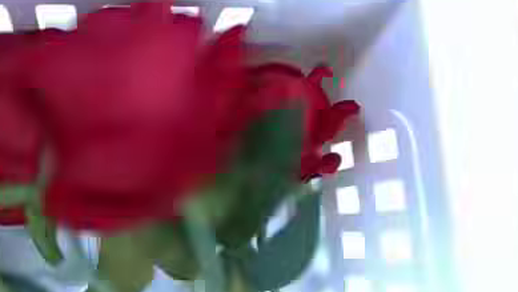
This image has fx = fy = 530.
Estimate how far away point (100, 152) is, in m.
0.15
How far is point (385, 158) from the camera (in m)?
0.26
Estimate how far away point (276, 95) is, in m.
0.18
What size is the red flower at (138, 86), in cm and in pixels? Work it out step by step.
Actual size ~ 6.8 cm
Endpoints: (128, 8), (157, 217)
Apparent size = sqrt((157 - 128)**2 + (217 - 8)**2) = 211 px
